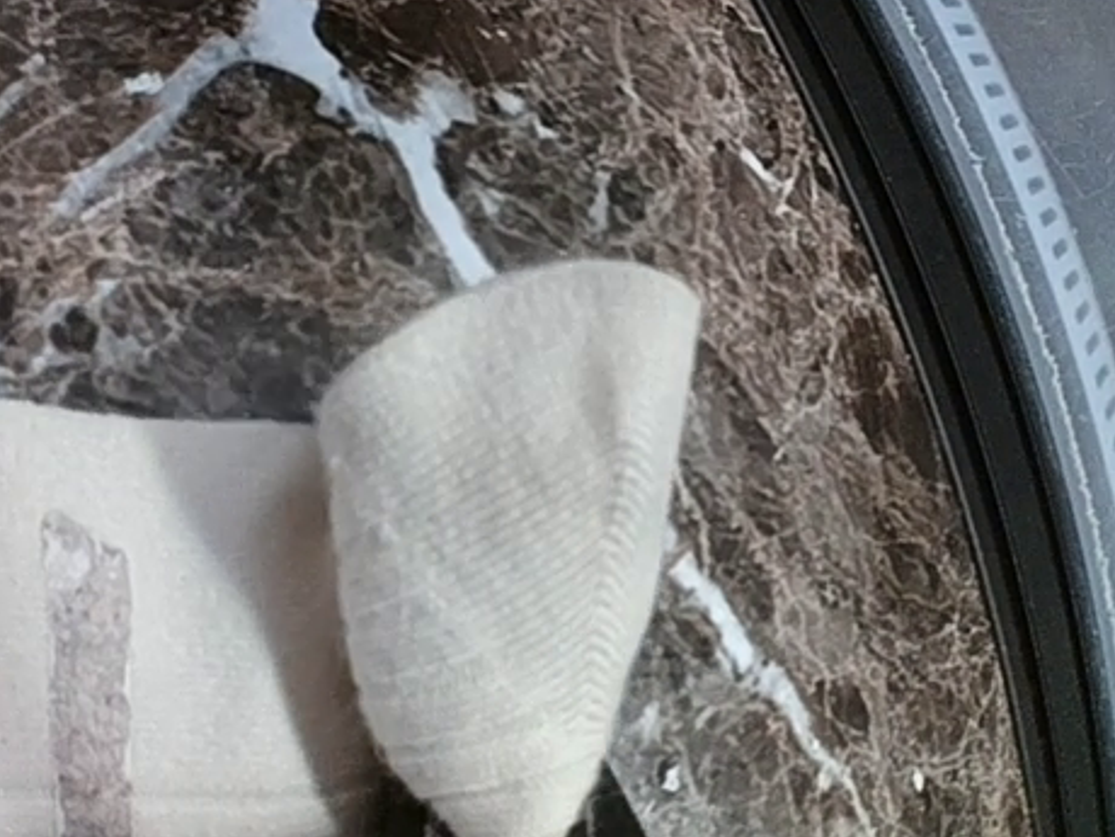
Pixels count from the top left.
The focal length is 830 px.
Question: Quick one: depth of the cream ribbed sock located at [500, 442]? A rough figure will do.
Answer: ~0.07 m

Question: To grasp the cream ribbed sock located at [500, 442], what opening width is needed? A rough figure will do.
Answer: ~0.03 m

